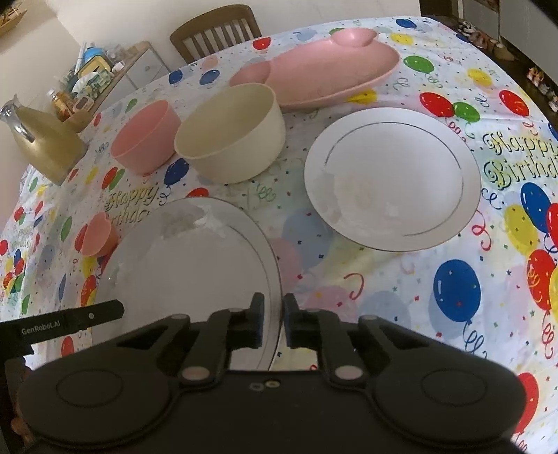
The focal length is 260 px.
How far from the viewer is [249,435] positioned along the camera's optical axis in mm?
38

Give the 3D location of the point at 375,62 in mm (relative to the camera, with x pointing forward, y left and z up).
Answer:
(271, -136, 235)

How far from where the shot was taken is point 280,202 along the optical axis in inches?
9.27

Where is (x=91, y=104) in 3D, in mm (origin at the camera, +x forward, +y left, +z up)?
(671, 653, 477)

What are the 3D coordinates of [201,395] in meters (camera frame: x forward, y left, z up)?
(0.049, 0.016, -0.035)

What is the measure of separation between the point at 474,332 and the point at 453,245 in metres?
0.069

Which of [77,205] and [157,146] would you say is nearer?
[157,146]

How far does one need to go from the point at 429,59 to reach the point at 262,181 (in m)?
0.318

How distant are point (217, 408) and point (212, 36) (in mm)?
1353

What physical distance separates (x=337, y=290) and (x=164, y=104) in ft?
1.117

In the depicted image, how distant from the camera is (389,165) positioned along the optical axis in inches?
8.41

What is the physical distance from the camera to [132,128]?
0.343m

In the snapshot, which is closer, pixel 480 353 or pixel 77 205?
pixel 480 353

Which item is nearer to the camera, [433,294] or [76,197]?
[433,294]

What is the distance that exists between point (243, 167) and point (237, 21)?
41.43 inches

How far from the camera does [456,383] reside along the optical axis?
0.044 m

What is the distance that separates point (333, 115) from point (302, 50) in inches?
6.11

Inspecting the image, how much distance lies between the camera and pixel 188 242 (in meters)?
0.205

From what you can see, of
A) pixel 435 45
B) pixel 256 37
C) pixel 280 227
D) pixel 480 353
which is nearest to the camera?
pixel 480 353

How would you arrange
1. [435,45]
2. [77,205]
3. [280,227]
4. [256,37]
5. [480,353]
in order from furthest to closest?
[256,37] > [77,205] > [435,45] > [280,227] > [480,353]

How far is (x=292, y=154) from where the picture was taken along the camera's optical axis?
0.258m

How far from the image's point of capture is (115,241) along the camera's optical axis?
0.976 feet

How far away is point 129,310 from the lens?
7.78 inches
